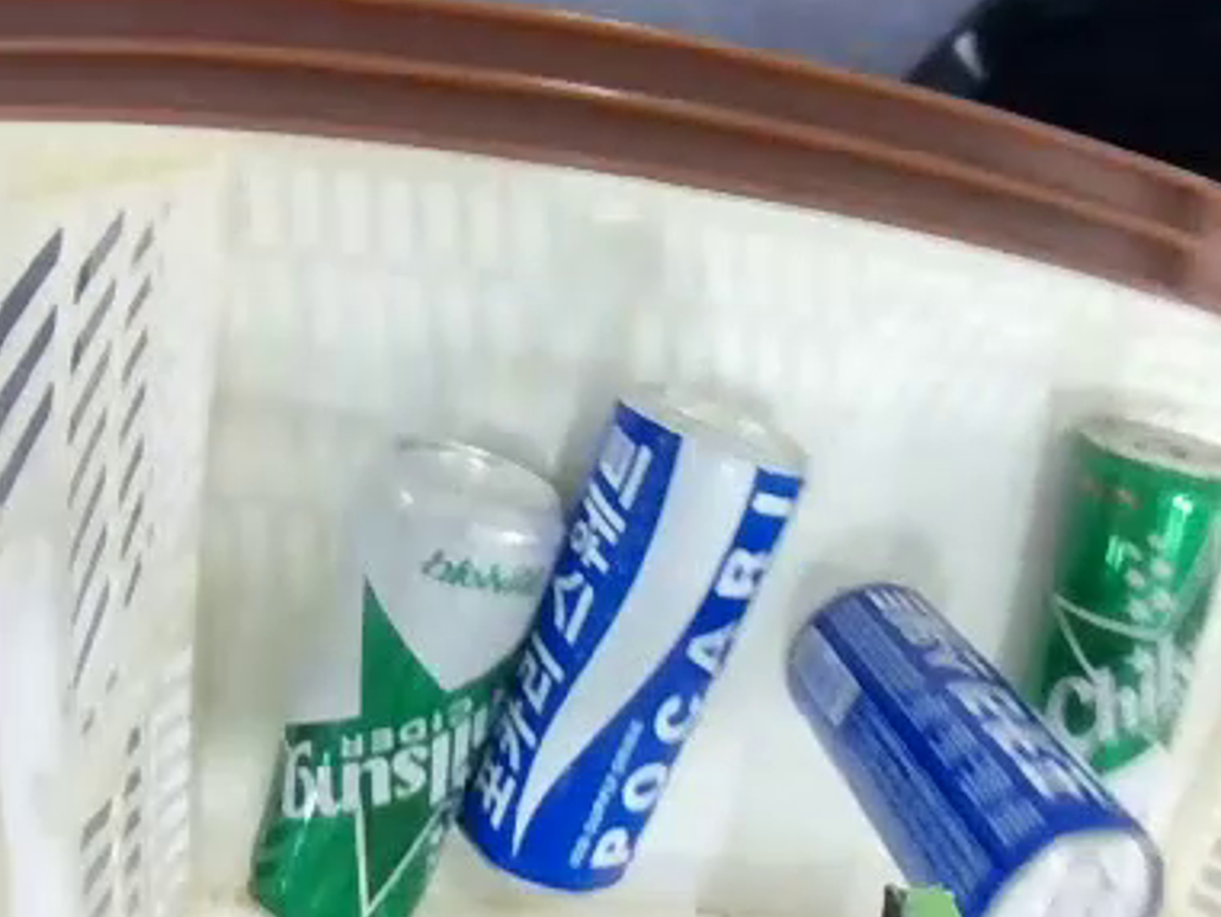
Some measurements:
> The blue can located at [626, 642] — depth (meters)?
0.274m
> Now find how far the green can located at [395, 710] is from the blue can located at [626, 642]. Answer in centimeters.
6.7cm
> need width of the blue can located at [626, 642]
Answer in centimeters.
4.7cm
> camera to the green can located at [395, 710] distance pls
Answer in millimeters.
305mm
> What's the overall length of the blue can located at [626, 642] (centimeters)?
13.3cm
